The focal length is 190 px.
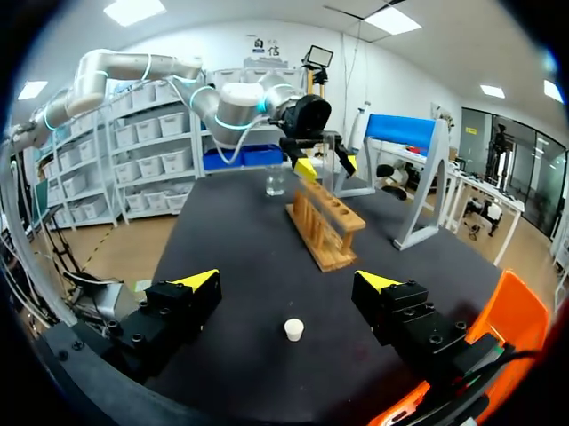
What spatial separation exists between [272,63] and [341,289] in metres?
2.65

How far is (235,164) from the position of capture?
186.8cm

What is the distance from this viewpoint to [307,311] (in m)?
0.23

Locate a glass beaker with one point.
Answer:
(276, 182)

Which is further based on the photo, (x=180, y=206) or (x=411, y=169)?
(x=411, y=169)

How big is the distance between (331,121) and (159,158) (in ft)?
7.65

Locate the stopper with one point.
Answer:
(293,329)

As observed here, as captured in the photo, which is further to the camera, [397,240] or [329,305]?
[397,240]

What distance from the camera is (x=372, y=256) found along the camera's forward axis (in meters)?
0.32

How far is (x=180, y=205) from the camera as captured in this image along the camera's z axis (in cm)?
179.5

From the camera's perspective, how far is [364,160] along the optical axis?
282.9 cm

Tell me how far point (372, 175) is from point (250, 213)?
1.355 feet

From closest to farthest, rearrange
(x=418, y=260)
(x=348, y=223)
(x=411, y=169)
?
(x=348, y=223)
(x=418, y=260)
(x=411, y=169)

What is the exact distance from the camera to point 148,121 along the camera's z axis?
144.2 cm

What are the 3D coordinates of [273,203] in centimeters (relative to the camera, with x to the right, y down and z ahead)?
(-4.3, -1.0, 53.9)

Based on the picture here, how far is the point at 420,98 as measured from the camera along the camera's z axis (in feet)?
8.89

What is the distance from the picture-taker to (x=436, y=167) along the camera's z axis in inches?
10.66

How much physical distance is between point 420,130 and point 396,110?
336.4cm

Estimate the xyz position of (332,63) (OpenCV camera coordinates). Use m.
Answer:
(0.646, -2.124, 2.114)
